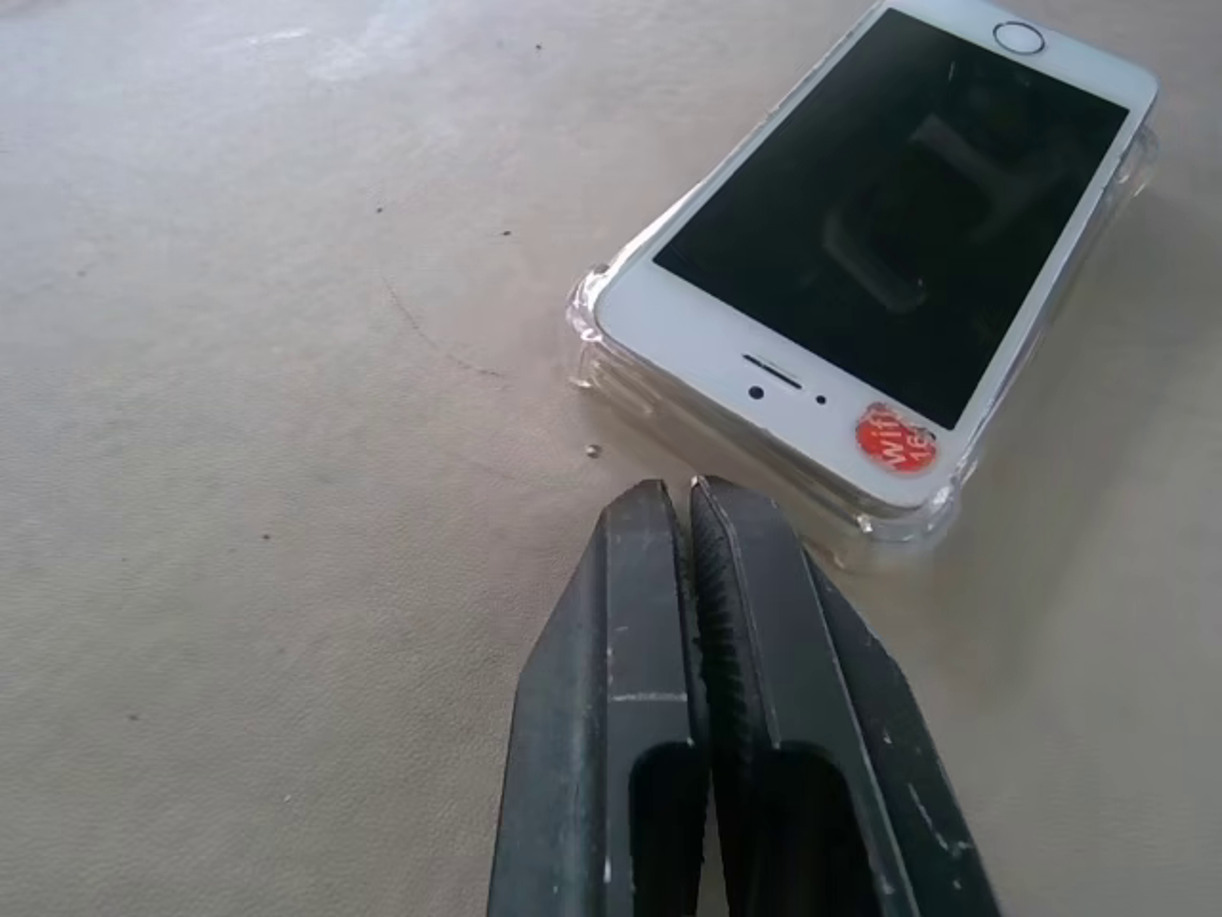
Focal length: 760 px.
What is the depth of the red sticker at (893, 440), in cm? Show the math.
True size ~ 1.0 cm
Edge pixels: (862, 420), (929, 464)
Size in the image = sqrt((929 - 862)**2 + (464 - 420)**2) = 80 px
Distance = focal length * true size / size in the image = 760 * 1.0 / 80 = 9.5 cm
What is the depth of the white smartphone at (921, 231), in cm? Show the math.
True size ~ 5.4 cm
Edge pixels: (758, 131), (1042, 306)
Size in the image = sqrt((1042 - 758)**2 + (306 - 131)**2) = 334 px
Distance = focal length * true size / size in the image = 760 * 5.4 / 334 = 12.3 cm
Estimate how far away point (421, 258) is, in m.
0.125
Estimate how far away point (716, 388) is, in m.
0.103
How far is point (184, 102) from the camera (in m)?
0.143
